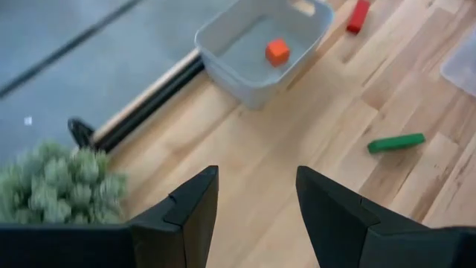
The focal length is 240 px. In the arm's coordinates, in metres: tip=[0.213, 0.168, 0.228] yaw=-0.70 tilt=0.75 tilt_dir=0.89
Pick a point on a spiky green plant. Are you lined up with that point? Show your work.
Spiky green plant: pixel (59, 182)
Where the gripper would land if it went straight down: (250, 219)
Gap right in the picture ≈ -0.180 m
Gap up in the picture ≈ 0.022 m
Picture right, in the arm's axes = (cos(yaw), sin(yaw)) = (cos(-0.70), sin(-0.70)) = (0.765, -0.644)
Picture up, in the arm's axes = (-sin(yaw), cos(yaw)) = (0.644, 0.765)
Move = gap right × picture right + gap up × picture up = -0.180 × (0.765, -0.644) + 0.022 × (0.644, 0.765) = (-0.124, 0.133) m
Goal = tip + move = (0.213, 0.168) + (-0.124, 0.133) = (0.089, 0.301) m
Length of the move = √((-0.124)² + 0.133²) = 0.182 m
Lined up (within 0.02 m)? 0.182 ≥ 0.02, so no
